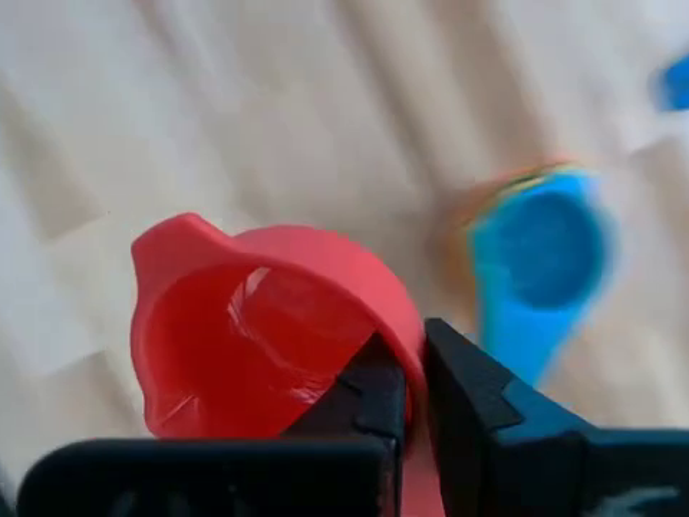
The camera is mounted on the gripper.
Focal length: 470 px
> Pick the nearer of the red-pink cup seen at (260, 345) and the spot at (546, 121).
The red-pink cup seen at (260, 345).
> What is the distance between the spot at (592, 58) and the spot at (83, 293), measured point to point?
344mm.
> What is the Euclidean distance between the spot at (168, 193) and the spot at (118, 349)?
101mm.
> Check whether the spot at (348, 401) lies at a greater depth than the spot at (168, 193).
No.
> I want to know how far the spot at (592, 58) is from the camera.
281mm.
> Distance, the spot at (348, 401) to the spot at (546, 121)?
273mm.
